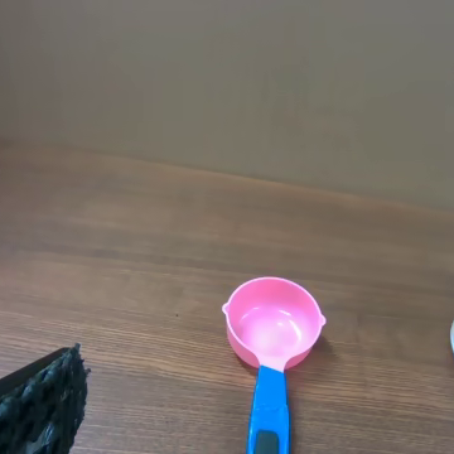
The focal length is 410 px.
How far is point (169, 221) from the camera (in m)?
0.473
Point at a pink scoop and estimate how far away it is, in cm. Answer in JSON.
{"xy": [274, 317], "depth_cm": 34.5}
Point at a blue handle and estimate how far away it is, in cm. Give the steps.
Location: (267, 430)
Opposite edges: (252, 409), (288, 409)
Size in pixels = 288 - 252 = 36 px
Real size ≈ 2.2 cm
Depth = focal length × real size / size in pixels = 410 × 2.2 / 36 = 25.1 cm
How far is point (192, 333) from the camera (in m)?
0.329
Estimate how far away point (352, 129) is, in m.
0.588
